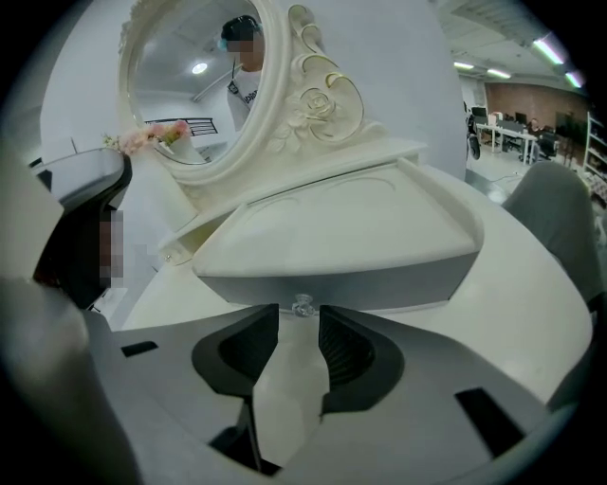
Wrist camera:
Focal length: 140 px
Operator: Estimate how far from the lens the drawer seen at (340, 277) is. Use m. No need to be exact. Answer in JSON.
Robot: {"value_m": 0.08}
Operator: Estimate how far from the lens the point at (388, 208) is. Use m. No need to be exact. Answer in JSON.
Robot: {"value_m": 0.10}
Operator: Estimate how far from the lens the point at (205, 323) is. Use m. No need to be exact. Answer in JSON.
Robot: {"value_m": 0.06}
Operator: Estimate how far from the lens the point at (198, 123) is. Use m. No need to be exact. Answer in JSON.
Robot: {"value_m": 4.07}
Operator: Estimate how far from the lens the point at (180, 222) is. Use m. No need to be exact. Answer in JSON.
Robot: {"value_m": 0.31}
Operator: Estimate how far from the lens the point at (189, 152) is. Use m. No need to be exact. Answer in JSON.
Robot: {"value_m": 0.34}
